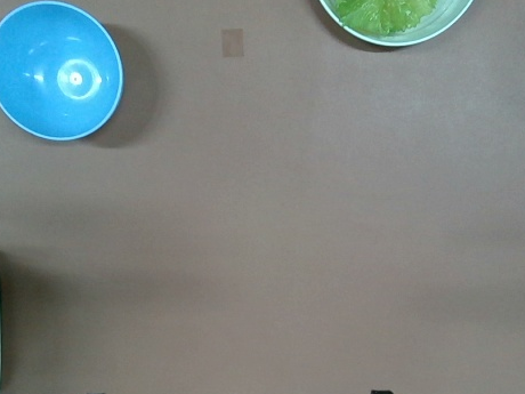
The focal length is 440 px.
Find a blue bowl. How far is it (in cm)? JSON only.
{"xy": [54, 62], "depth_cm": 48.3}
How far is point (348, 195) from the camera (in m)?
0.542
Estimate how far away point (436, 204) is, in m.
0.549
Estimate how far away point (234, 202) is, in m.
0.537
